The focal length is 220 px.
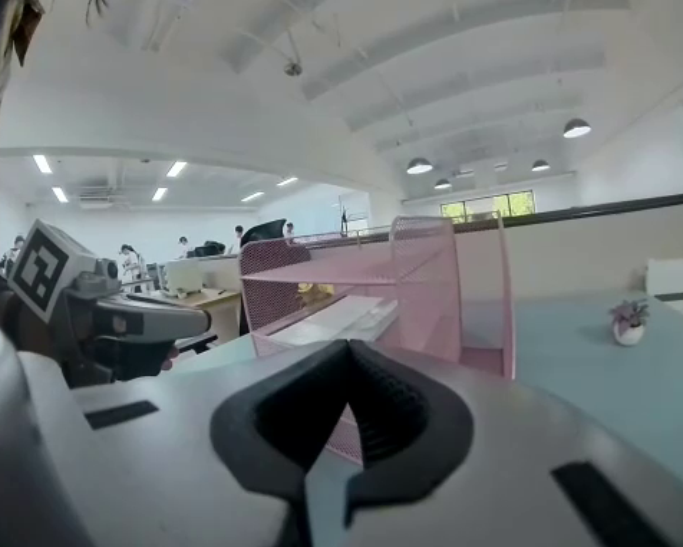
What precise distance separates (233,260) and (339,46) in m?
2.95

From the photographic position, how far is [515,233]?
1.775 feet

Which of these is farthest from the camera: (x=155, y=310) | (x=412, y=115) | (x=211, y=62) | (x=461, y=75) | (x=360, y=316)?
(x=412, y=115)

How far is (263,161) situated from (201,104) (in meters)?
1.15

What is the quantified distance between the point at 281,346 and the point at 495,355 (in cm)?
39.8

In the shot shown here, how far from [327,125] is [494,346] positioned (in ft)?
13.88

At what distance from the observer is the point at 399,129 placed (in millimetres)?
3825

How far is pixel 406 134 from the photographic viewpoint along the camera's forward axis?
3951 millimetres

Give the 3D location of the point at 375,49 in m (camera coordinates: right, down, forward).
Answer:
(0.445, -3.094, 2.029)

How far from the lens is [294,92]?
2.65 m

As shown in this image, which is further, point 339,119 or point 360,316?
point 339,119

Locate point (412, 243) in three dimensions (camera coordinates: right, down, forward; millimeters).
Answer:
(62, -25, 180)

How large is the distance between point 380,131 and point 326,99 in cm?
142.4

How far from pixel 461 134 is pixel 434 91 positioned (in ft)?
4.66

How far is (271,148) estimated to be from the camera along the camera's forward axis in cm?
283.1

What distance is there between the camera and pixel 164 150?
5.937ft

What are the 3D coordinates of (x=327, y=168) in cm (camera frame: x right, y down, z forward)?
(-27.1, -194.6, 372.8)

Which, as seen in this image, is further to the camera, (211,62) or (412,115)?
(412,115)

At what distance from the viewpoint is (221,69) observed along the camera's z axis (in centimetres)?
187.6

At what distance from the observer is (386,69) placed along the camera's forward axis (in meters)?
2.41

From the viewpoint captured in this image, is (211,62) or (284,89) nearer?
(211,62)

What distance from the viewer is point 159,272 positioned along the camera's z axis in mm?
1492

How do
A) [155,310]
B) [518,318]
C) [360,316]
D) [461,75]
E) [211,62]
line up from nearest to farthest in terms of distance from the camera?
[155,310] < [360,316] < [518,318] < [211,62] < [461,75]
